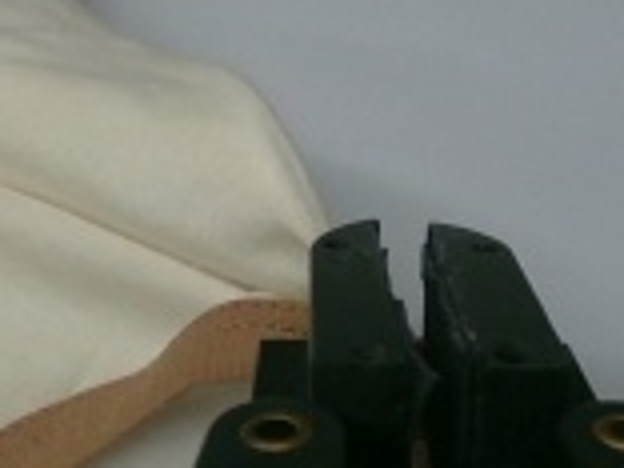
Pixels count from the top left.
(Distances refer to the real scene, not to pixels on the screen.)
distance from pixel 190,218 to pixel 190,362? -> Approximately 32 mm.
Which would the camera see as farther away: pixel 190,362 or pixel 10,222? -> Pixel 10,222, by depth.
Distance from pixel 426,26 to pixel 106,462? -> The distance is about 138 mm.
